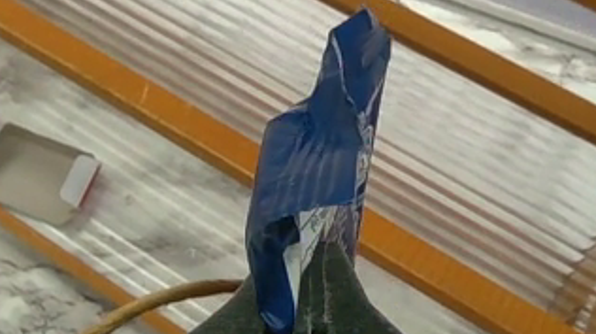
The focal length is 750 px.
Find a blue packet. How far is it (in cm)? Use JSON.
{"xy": [315, 157], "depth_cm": 14.3}
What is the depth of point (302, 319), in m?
0.100
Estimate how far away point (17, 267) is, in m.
0.455
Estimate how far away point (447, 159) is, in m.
0.558
